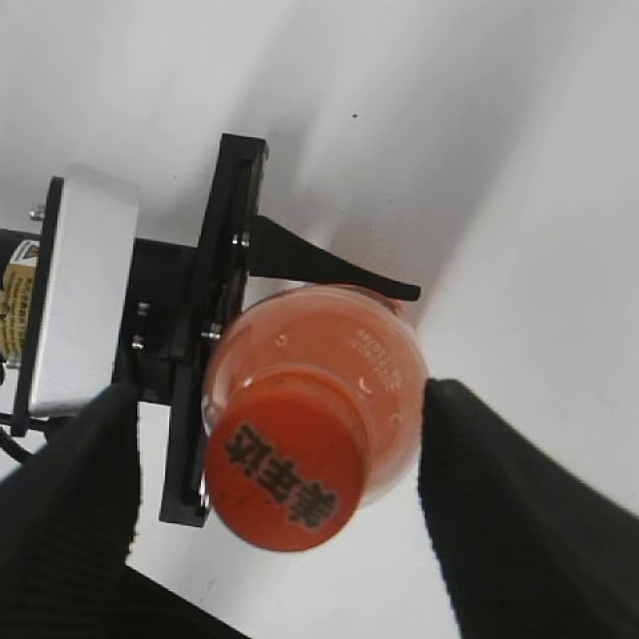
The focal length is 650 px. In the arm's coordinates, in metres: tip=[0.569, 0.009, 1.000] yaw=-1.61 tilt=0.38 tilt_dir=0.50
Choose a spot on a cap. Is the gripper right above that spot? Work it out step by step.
Cap: pixel (288, 486)
Where the gripper would land: (281, 431)
Offset right in the image ≈ 0.002 m
Offset up in the image ≈ -0.007 m
Image right, in the arm's axes = (cos(yaw), sin(yaw)) = (cos(-1.61), sin(-1.61)) = (-0.039, -0.999)
Image up, in the arm's axes = (-sin(yaw), cos(yaw)) = (0.999, -0.039)
Move = offset right * image right + offset up * image up = 0.002 * (-0.039, -0.999) + (-0.007) * (0.999, -0.039) = (-0.007, -0.002) m
New position = tip + move = (0.569, 0.009) + (-0.007, -0.002) = (0.562, 0.007) m
Length of the move = sqrt((-0.007)^2 + (-0.002)^2) = 0.007 m
Lined up (within 0.02 m)? 0.007 < 0.02, so yes
